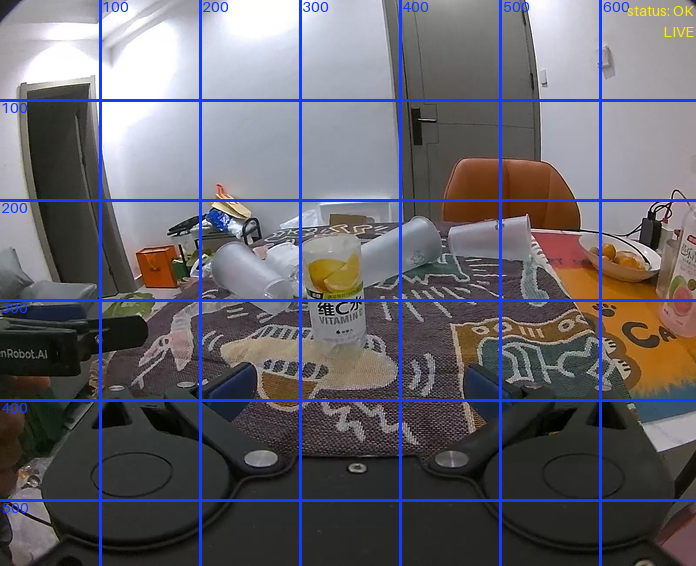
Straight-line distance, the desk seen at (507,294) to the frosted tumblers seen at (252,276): 37.7cm.
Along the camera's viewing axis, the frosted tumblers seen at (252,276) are 46.5cm out.
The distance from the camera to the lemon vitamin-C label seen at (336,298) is 31.5cm.
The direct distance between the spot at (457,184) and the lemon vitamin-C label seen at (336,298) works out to 76.2cm.
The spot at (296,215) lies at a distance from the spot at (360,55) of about 111.8cm.
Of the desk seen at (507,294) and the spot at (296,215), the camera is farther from the spot at (296,215).
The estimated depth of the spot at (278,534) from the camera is 3.7cm.
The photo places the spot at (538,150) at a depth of 160.7cm.
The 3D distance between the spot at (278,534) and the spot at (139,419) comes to 5.0cm.
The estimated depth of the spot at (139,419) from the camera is 6.3cm.
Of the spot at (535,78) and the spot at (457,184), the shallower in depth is the spot at (457,184).
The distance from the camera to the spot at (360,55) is 155.1cm.
